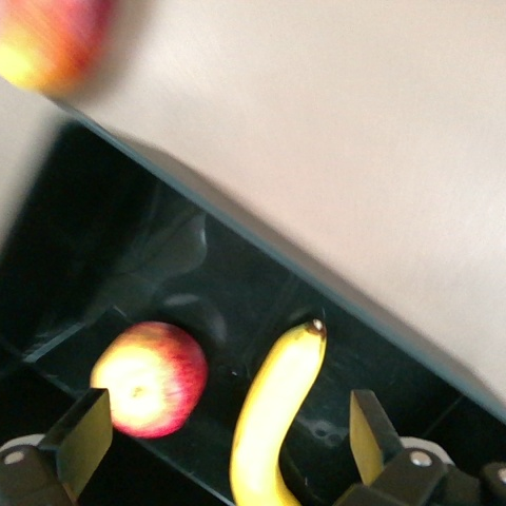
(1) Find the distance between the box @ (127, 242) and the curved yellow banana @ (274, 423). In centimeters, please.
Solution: 16.9
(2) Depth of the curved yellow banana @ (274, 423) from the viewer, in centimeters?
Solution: 27.5
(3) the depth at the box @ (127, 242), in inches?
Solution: 12.2
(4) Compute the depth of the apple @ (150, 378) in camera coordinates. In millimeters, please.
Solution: 258
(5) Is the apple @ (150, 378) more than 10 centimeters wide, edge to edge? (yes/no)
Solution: No
